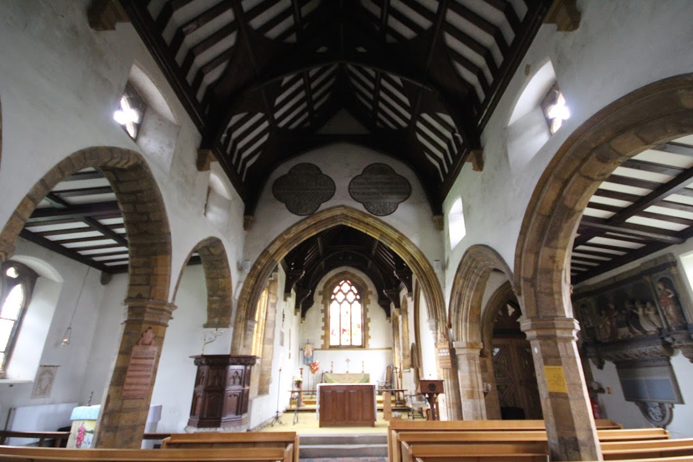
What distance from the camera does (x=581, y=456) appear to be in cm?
337

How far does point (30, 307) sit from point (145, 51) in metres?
5.29

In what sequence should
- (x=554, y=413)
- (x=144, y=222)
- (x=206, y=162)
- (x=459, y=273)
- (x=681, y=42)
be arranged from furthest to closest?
1. (x=459, y=273)
2. (x=206, y=162)
3. (x=144, y=222)
4. (x=554, y=413)
5. (x=681, y=42)

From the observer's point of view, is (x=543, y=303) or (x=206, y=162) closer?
(x=543, y=303)

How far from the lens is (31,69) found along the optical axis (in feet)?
8.84

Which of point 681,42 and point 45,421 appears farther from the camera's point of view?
point 45,421

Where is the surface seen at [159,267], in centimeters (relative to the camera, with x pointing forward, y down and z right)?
(479, 48, -244)

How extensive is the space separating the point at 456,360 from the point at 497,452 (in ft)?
13.9

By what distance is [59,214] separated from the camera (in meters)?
5.20

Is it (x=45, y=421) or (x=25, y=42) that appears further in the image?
(x=45, y=421)

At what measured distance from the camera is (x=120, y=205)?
458cm

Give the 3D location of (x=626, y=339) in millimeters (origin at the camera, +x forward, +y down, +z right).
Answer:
(6367, 1889, 4865)

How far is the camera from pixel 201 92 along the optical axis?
18.6ft

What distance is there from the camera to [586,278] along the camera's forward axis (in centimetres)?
751

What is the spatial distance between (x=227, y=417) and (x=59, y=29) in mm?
6117

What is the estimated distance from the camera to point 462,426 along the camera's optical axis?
4.18m

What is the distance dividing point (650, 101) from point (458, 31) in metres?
3.28

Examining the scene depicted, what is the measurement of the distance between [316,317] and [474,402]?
9297 mm

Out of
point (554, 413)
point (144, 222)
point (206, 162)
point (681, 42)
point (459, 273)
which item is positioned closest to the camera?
point (681, 42)

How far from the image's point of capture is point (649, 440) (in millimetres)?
3430

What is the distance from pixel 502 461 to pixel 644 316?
4.67 meters

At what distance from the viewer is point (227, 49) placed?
18.0ft

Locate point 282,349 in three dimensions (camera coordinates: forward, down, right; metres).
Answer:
(10.86, 3.51, -1.91)
